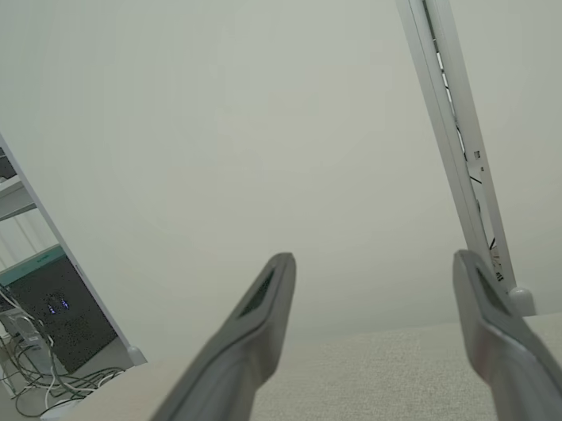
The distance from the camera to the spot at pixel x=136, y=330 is 44.7 inches.
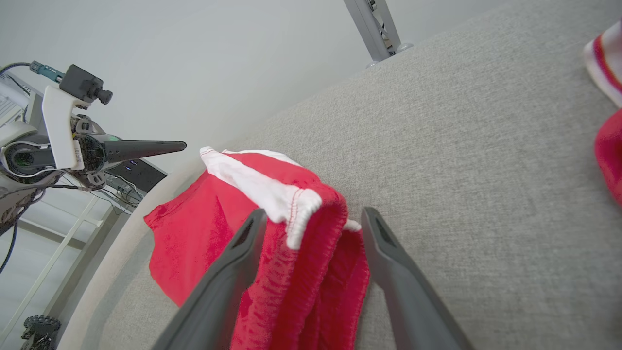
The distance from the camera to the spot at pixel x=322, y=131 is 9.7 inches.
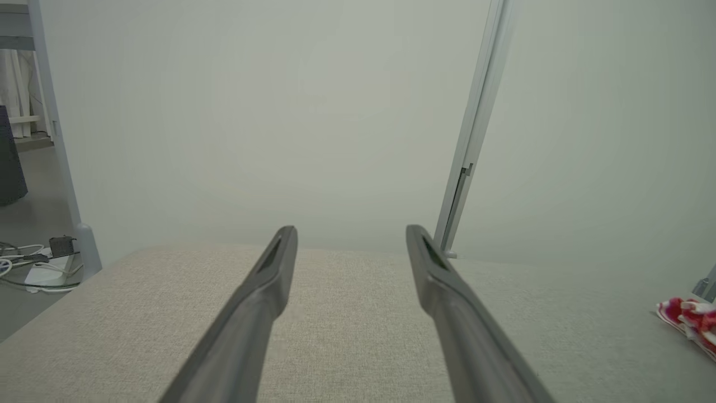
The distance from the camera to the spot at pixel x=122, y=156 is 25.0 inches.
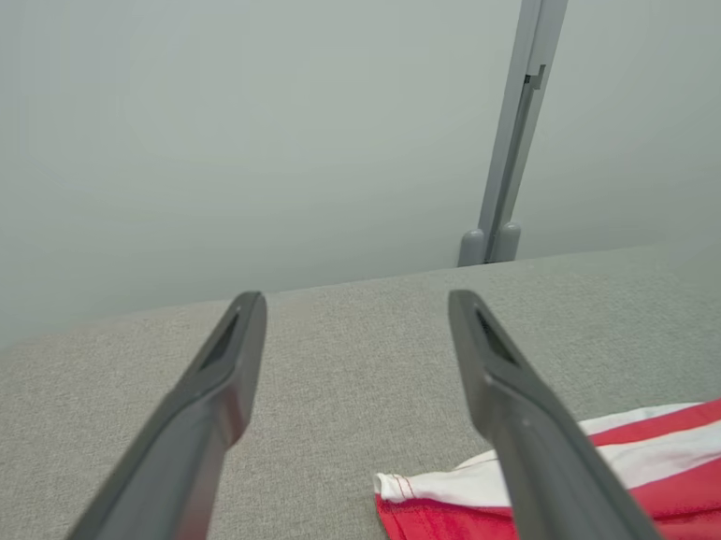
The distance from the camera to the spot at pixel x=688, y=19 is 25.6 inches.
